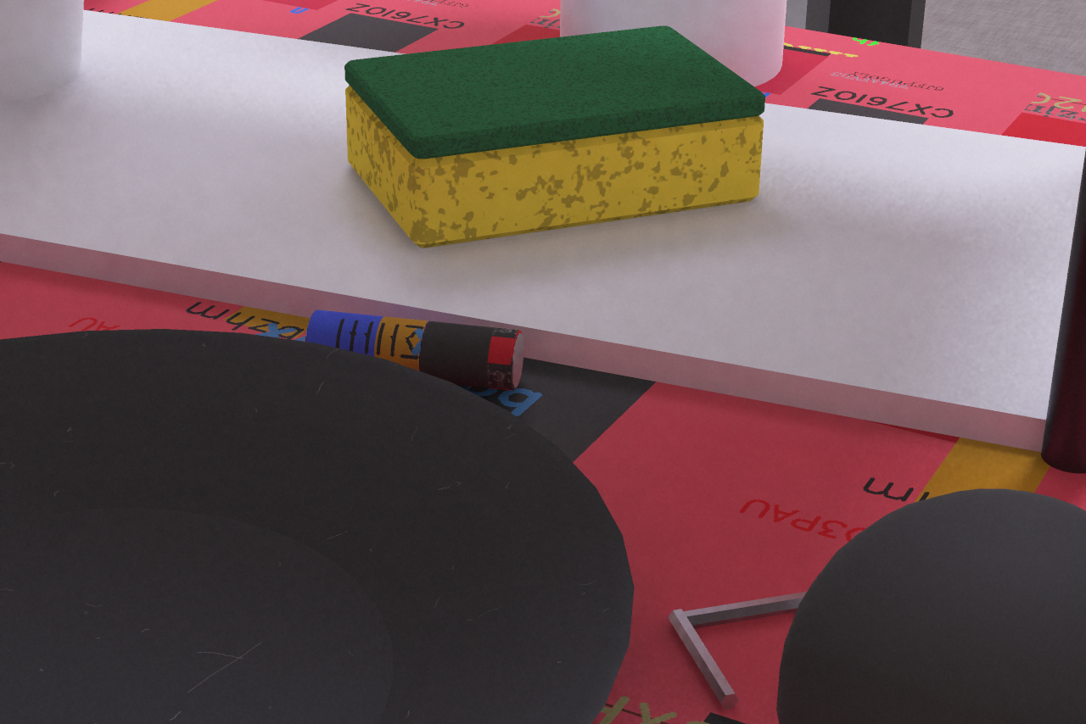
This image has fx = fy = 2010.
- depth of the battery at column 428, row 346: 468 mm
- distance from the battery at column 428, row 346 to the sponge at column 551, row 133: 83 mm
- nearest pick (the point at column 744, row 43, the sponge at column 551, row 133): the sponge at column 551, row 133
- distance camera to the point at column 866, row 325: 489 mm
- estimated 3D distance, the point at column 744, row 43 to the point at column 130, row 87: 197 mm
